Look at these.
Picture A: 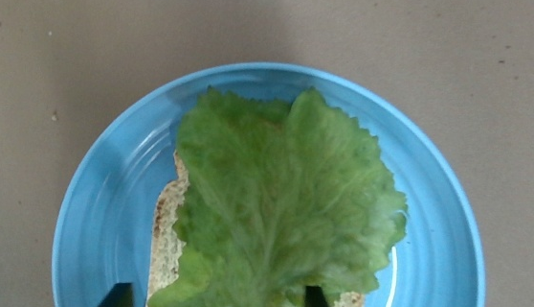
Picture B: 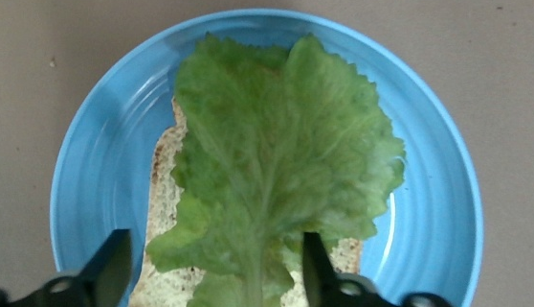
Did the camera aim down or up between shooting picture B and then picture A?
up

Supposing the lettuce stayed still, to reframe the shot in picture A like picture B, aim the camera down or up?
down

